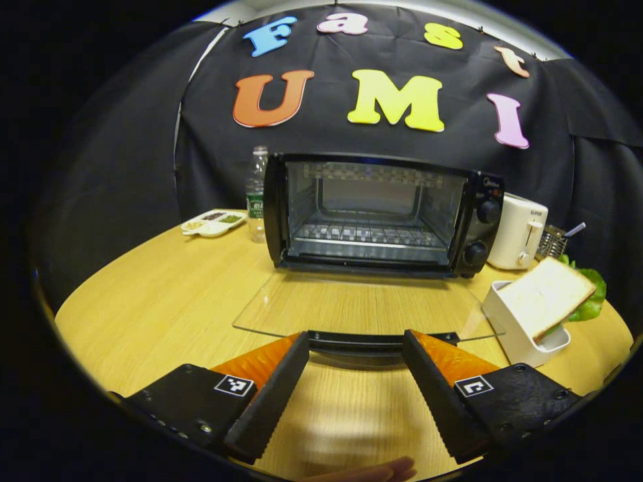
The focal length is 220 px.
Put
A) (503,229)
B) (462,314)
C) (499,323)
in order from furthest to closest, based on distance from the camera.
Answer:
(503,229) → (462,314) → (499,323)

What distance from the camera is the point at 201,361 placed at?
15.9 centimetres

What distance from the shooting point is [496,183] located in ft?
0.664

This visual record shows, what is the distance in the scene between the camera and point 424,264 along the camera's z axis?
287 mm

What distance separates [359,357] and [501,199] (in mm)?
281

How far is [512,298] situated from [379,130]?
2.163 ft

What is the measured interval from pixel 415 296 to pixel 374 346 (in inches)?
5.64

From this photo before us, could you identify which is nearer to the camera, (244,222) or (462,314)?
(462,314)

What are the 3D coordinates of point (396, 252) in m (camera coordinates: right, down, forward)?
(0.115, 0.019, 0.312)

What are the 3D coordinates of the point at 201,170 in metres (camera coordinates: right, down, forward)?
(-0.491, -0.313, 0.711)

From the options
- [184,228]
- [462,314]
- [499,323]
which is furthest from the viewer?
[184,228]

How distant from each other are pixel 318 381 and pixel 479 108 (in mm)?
978

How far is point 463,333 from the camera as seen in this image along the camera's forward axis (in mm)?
185

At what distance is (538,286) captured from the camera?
14.8 cm

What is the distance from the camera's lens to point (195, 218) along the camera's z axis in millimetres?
519

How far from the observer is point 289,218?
0.317m

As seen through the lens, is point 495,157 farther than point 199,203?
No

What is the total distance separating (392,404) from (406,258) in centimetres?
23.0

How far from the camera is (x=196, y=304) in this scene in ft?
0.809

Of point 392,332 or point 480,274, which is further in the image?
point 480,274

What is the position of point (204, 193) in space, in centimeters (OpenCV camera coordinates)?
(-47.7, -21.5, 74.9)

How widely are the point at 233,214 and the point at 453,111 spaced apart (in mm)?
829

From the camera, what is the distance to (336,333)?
162 millimetres
